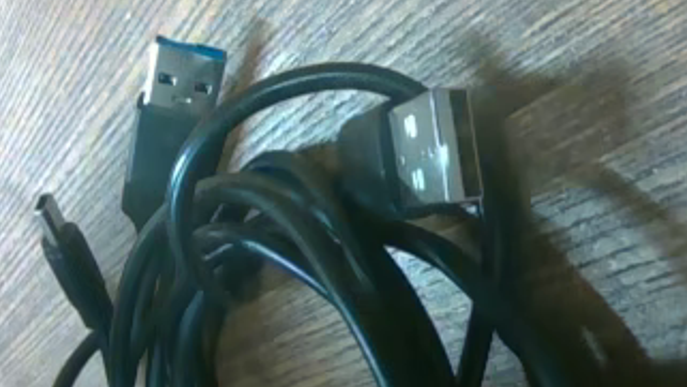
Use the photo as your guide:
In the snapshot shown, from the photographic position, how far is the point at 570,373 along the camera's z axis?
0.08 meters

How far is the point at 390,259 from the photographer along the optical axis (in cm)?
9.1

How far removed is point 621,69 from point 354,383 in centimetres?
6.9

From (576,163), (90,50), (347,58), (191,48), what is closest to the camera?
(576,163)

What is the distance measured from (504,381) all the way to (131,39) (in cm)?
11.5

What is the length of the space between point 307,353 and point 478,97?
59 millimetres

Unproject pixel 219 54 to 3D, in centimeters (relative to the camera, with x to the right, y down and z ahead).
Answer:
(-2.2, -2.5, 13.2)

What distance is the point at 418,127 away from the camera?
0.277ft

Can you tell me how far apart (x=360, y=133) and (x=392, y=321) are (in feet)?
0.09

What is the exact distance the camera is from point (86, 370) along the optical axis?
0.20 metres

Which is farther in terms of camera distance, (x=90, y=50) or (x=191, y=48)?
(x=90, y=50)

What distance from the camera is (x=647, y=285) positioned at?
0.07m

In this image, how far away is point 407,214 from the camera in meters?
0.09

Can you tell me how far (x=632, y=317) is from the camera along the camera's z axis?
0.253 feet

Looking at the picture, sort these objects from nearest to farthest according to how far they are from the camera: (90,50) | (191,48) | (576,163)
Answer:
(576,163), (191,48), (90,50)

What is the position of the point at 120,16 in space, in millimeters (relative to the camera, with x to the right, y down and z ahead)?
(-49, -40, 166)

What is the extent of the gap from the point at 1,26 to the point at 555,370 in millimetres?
204

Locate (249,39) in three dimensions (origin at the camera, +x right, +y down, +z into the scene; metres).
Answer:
(-0.016, -0.028, 0.129)

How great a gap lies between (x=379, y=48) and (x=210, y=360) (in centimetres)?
7.4

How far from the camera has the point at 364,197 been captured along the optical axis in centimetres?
9.5

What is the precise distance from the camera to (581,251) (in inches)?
3.21

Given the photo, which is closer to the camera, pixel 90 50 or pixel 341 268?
pixel 341 268

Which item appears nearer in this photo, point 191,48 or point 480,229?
point 480,229
